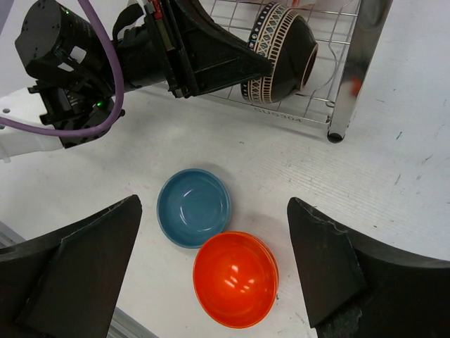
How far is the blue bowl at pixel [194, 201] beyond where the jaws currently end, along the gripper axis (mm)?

164 mm.

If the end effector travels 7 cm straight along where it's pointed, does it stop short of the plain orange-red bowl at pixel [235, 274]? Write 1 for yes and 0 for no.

0

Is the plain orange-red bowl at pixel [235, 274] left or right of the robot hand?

Right.

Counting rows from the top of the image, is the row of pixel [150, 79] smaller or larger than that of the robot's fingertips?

Smaller.

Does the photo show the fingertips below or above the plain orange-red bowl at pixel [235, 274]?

Above.

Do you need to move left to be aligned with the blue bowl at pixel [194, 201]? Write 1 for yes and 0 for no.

1

